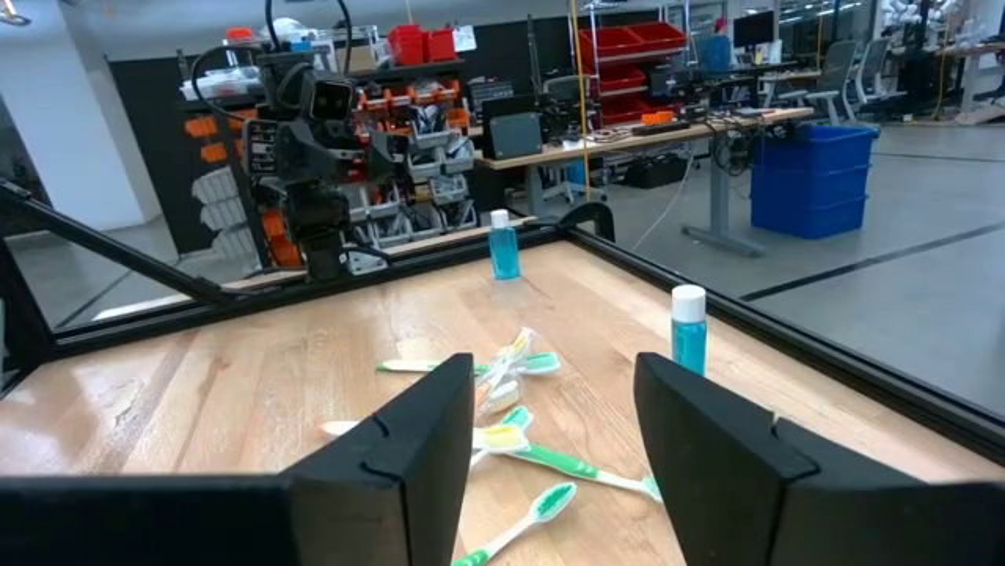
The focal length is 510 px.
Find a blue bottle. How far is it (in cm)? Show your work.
Location: (500, 235)
Edge pixels: (498, 209), (508, 278)
Size in pixels = √((508 − 498)² + (278 − 209)²) = 70 px
Real size ≈ 9.2 cm
Depth = focal length × real size ÷ size in pixels = 510 × 9.2 ÷ 70 = 67.0 cm
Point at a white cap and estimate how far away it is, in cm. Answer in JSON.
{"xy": [688, 293], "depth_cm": 35.8}
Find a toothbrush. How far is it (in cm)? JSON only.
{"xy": [553, 500], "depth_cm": 29.2}
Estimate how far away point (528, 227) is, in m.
0.84
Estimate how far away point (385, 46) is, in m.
2.19
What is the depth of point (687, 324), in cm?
35.7
